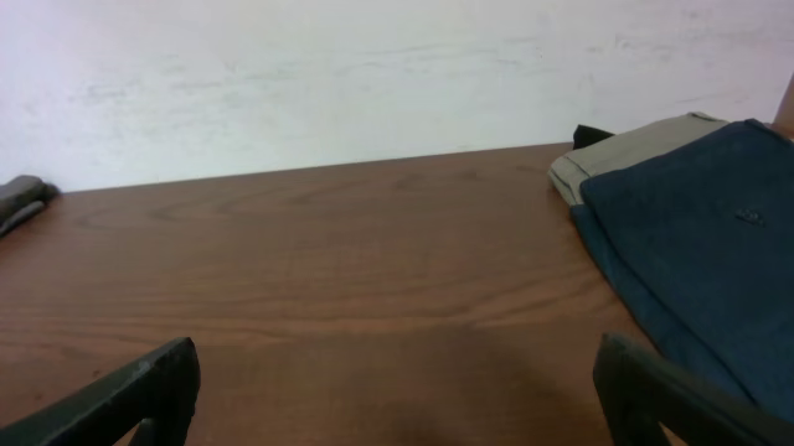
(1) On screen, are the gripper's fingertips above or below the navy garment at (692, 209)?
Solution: below
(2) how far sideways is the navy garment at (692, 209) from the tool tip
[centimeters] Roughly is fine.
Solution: 26 cm right
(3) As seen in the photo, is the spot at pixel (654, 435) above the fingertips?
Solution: no
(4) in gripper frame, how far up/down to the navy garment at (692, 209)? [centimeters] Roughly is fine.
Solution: 7 cm down
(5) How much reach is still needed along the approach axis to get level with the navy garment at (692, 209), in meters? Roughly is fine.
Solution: 0.26 m
